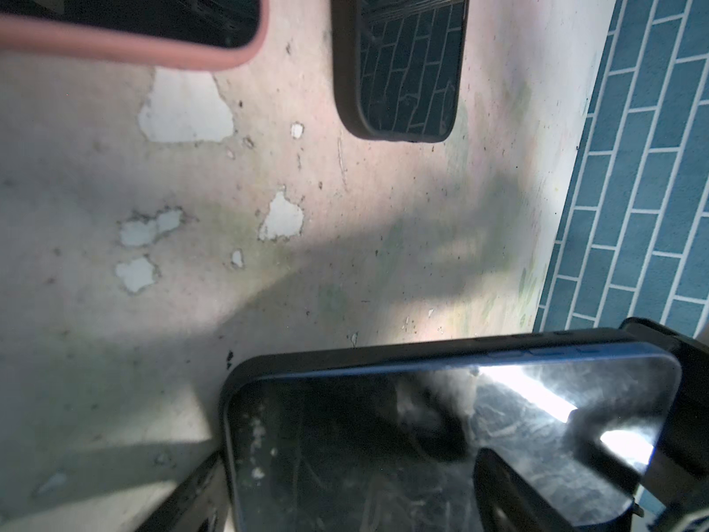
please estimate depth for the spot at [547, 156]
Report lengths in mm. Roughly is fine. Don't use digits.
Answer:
Three hundred sixty-four millimetres.
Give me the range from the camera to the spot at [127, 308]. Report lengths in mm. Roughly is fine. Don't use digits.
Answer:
Sixty-seven millimetres.
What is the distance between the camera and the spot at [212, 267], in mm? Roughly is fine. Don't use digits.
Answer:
Eighty millimetres.
